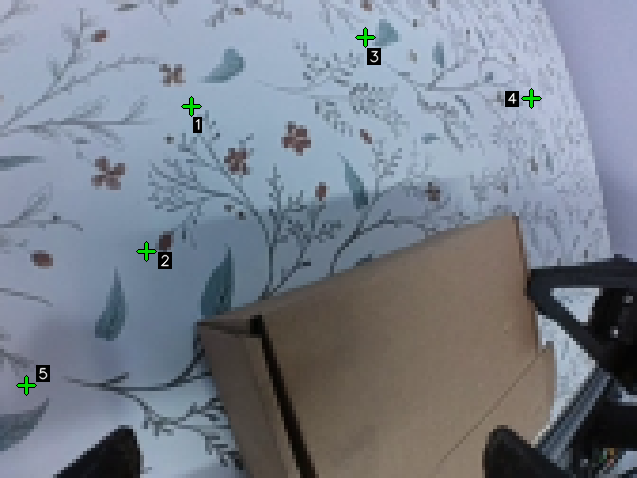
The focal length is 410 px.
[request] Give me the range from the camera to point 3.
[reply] 243mm
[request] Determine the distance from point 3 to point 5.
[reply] 263mm
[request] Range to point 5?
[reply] 115mm
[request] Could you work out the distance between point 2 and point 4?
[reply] 424mm
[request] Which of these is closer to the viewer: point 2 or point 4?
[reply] point 2
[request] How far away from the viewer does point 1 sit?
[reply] 169mm
